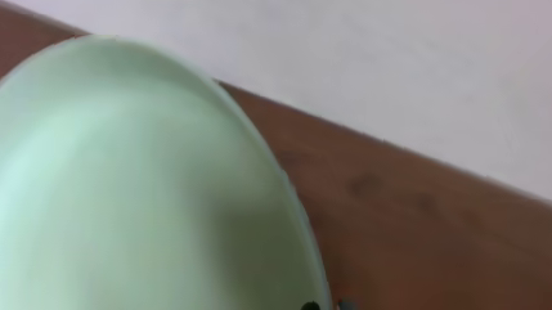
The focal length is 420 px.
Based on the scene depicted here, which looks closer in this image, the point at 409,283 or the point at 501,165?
the point at 409,283

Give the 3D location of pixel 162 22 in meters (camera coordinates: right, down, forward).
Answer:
(-0.117, -0.138, 0.461)

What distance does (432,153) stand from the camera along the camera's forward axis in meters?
0.549

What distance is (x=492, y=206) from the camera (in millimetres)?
544

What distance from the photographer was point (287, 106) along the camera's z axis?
0.528m

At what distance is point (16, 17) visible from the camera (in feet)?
1.599

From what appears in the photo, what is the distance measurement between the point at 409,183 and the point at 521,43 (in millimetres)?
204

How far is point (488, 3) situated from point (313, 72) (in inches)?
7.50

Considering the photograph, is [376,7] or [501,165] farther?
[501,165]

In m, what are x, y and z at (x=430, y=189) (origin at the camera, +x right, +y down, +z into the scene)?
(0.202, 0.045, 0.526)

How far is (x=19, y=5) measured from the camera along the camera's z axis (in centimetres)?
48.0

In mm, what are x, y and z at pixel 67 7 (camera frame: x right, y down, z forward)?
(-215, -153, 469)

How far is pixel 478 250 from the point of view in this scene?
489 millimetres

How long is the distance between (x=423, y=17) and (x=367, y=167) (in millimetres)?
188

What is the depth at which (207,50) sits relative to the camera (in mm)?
478

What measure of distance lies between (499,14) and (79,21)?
1.430ft

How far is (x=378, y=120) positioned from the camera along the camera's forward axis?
1.701ft

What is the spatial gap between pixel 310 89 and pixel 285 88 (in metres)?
0.031

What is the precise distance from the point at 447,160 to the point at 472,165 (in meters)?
0.038

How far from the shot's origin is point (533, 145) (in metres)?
0.511
